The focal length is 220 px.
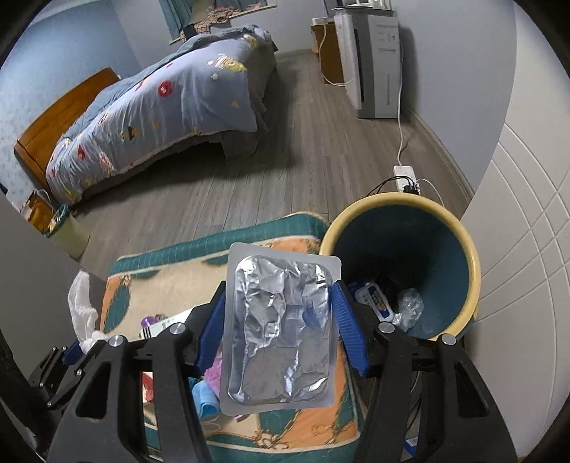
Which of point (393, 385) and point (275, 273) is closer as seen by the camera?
point (393, 385)

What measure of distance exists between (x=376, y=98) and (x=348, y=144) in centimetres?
32.7

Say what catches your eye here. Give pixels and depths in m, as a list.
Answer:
- bin (460, 249): 0.269 m
- silver blister pack (278, 328): 0.101 m

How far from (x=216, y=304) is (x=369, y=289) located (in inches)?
16.93

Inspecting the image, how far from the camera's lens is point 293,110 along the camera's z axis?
1.153 meters

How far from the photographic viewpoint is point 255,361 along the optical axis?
0.304 ft

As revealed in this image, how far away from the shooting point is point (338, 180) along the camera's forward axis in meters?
0.748

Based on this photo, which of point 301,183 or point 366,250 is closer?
point 366,250

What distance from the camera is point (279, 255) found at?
4.73 inches

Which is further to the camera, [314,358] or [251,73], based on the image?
[251,73]

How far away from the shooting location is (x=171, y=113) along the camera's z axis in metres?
0.731

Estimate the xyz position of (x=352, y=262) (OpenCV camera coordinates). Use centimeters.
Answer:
(14.5, 6.0, 43.2)

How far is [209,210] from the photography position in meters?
0.811

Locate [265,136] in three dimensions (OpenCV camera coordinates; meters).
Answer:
(-0.084, -0.487, 1.029)

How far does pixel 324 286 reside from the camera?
0.115 meters

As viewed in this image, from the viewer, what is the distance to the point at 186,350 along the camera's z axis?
6.3 centimetres

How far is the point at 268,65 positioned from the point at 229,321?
6.407 ft

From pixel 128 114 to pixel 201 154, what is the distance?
47.5 centimetres
